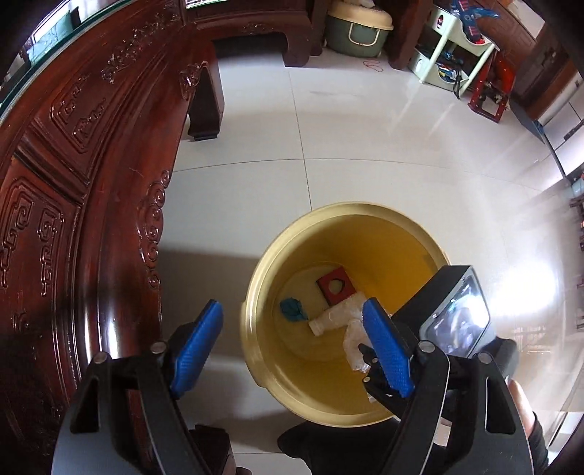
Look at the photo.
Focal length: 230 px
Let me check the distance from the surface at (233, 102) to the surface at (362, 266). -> 683mm
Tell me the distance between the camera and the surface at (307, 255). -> 407mm
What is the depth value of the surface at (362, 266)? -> 447mm
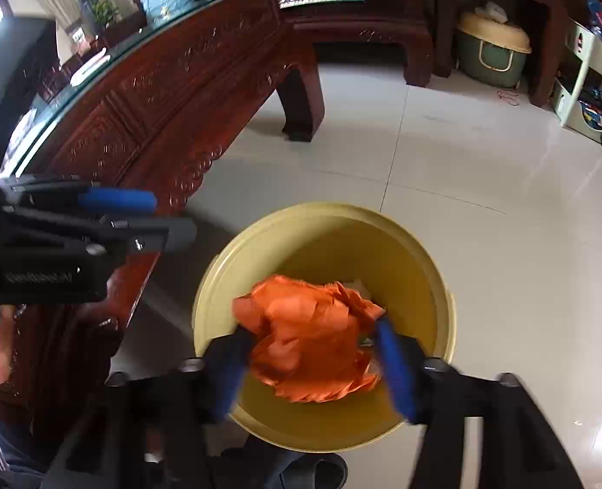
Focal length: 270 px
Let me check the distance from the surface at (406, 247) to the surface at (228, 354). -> 237mm
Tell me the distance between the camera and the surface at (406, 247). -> 278mm
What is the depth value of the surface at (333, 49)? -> 1038mm
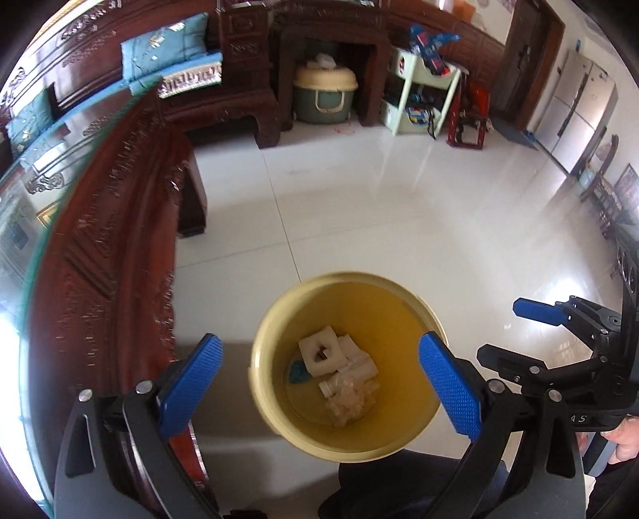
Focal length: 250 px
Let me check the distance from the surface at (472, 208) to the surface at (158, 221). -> 1134mm
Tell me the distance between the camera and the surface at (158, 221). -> 340mm
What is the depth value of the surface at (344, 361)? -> 497mm
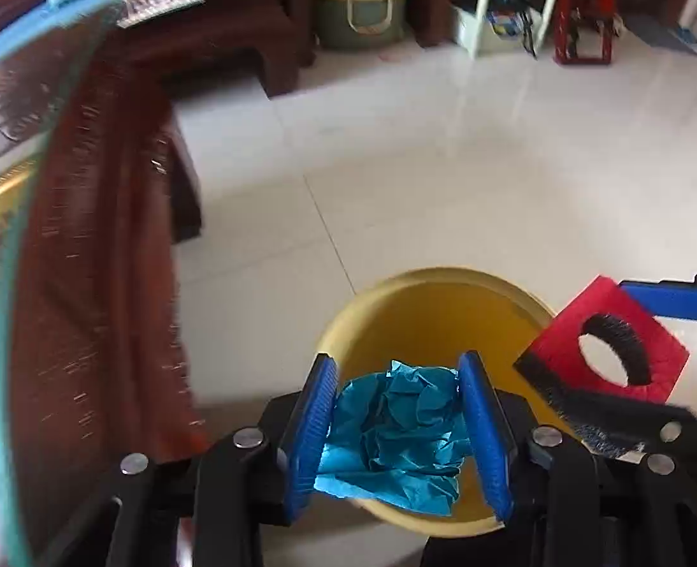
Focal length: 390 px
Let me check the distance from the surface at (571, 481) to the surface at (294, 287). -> 679mm
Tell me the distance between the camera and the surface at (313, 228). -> 793mm
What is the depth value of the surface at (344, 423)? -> 117mm
